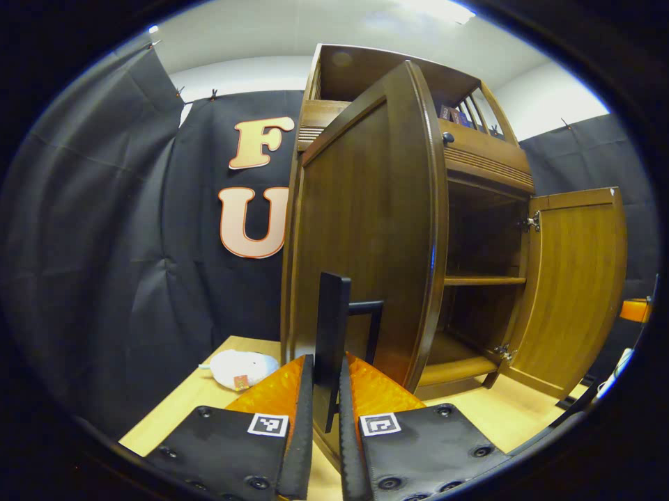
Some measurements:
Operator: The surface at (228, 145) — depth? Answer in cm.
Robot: About 82.1 cm.
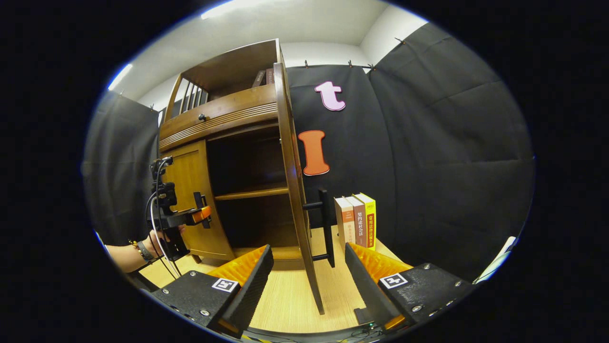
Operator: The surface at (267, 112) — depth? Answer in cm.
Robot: About 36.1 cm.
